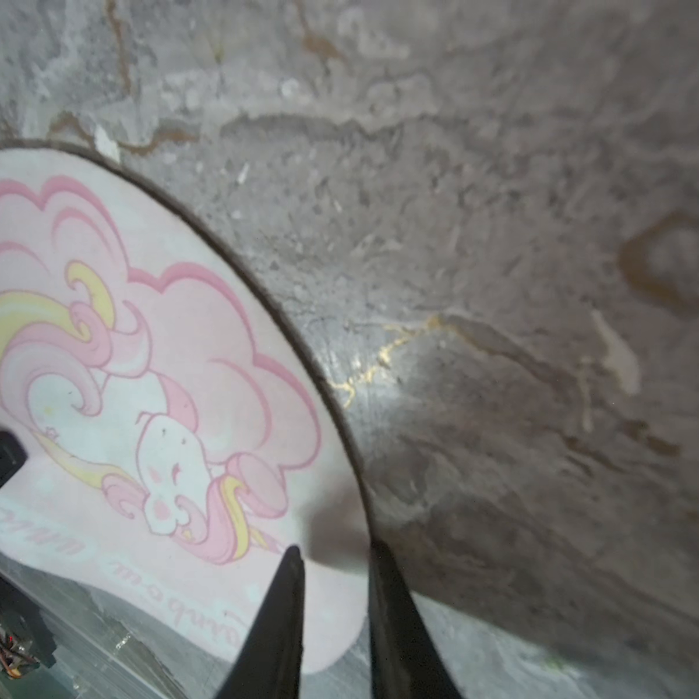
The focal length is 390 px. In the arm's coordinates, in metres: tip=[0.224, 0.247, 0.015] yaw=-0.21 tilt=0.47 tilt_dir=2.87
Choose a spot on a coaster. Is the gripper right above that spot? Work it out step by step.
Coaster: pixel (103, 341)
Going straight down, the gripper lands at: (355, 548)
Error right in the image ≈ -0.080 m
Error up in the image ≈ 0.038 m
Image right, in the arm's axes = (cos(yaw), sin(yaw)) = (cos(-0.21), sin(-0.21)) = (0.978, -0.208)
Image up, in the arm's axes = (-sin(yaw), cos(yaw)) = (0.208, 0.978)
Move = error right × image right + error up × image up = -0.080 × (0.978, -0.208) + 0.038 × (0.208, 0.978) = (-0.070, 0.054) m
New position = tip + move = (0.224, 0.247) + (-0.070, 0.054) = (0.154, 0.301) m
Distance to move = √((-0.070)² + 0.054²) = 0.088 m
Lined up (within 0.02 m)? 0.088 ≥ 0.02, so no
